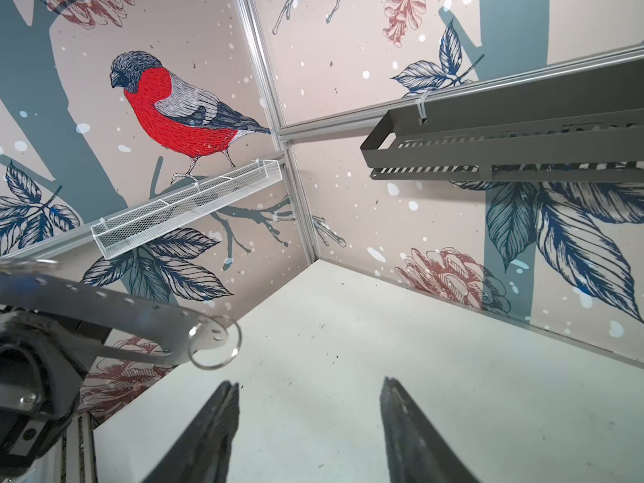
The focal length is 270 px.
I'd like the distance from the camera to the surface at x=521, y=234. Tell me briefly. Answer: The surface at x=521, y=234 lies at roughly 52.4 centimeters from the camera.
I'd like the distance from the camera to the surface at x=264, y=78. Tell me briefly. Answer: The surface at x=264, y=78 lies at roughly 76.5 centimeters from the camera.
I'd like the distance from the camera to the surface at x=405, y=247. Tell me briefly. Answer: The surface at x=405, y=247 lies at roughly 72.3 centimeters from the camera.
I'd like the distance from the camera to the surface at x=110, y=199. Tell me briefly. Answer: The surface at x=110, y=199 lies at roughly 58.7 centimeters from the camera.
